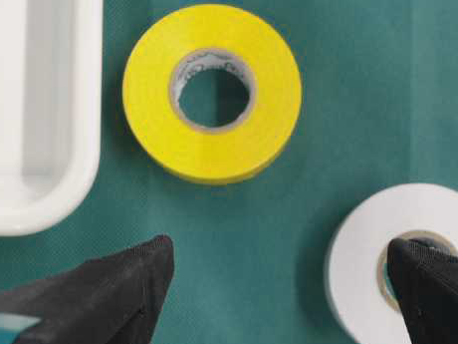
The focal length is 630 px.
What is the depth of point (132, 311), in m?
0.132
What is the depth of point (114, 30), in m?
0.278
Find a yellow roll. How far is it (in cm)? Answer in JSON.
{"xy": [154, 92], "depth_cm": 26.0}
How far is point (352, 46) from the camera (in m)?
0.285
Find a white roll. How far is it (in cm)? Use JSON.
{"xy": [433, 207], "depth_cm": 26.3}
